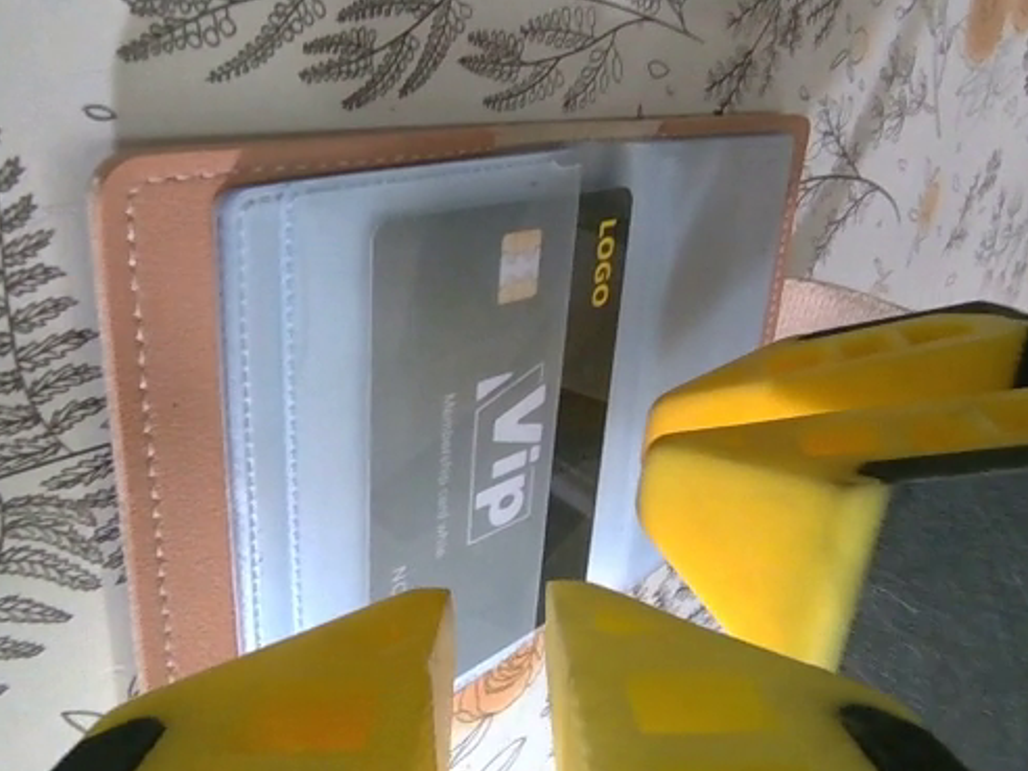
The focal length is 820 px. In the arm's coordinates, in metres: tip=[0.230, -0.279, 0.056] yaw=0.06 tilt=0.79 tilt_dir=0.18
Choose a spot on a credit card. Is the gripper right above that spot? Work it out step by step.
Credit card: at (458, 431)
Spot straight below the gripper: (343, 519)
Gap right in the image ~ 0.021 m
Gap up in the image ~ 0.006 m
Image right, in the arm's axes = (cos(yaw), sin(yaw)) = (cos(0.06), sin(0.06)) = (0.998, 0.060)
Image up, in the arm's axes = (-sin(yaw), cos(yaw)) = (-0.060, 0.998)
Move = gap right * image right + gap up * image up = 0.021 * (0.998, 0.060) + 0.006 * (-0.060, 0.998) = (0.021, 0.007) m
New position = tip + move = (0.230, -0.279) + (0.021, 0.007) = (0.251, -0.272) m
Length of the move = sqrt(0.021**2 + 0.007**2) = 0.022 m
Lined up (within 0.02 m)? 0.022 >= 0.02, so no
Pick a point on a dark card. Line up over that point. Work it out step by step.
Dark card: at (479, 389)
Spot straight below the gripper: (343, 519)
Gap right in the image ~ 0.026 m
Gap up in the image ~ 0.011 m
Image right, in the arm's axes = (cos(yaw), sin(yaw)) = (cos(0.06), sin(0.06)) = (0.998, 0.060)
Image up, in the arm's axes = (-sin(yaw), cos(yaw)) = (-0.060, 0.998)
Move = gap right * image right + gap up * image up = 0.026 * (0.998, 0.060) + 0.011 * (-0.060, 0.998) = (0.025, 0.013) m
New position = tip + move = (0.230, -0.279) + (0.025, 0.013) = (0.255, -0.266) m
Length of the move = sqrt(0.025**2 + 0.013**2) = 0.028 m
Already lined up (within 0.02 m)? 0.028 >= 0.02, so no
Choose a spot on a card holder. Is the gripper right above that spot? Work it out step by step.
Card holder: at (145, 408)
Spot straight below the gripper: (343, 519)
Gap right in the image ~ -0.022 m
Gap up in the image ~ 0.024 m
Image right, in the arm's axes = (cos(yaw), sin(yaw)) = (cos(0.06), sin(0.06)) = (0.998, 0.060)
Image up, in the arm's axes = (-sin(yaw), cos(yaw)) = (-0.060, 0.998)
Move = gap right * image right + gap up * image up = -0.022 * (0.998, 0.060) + 0.024 * (-0.060, 0.998) = (-0.023, 0.023) m
New position = tip + move = (0.230, -0.279) + (-0.023, 0.023) = (0.207, -0.256) m
Length of the move = sqrt((-0.023)**2 + 0.023**2) = 0.033 m
Lined up (within 0.02 m)? 0.033 >= 0.02, so no
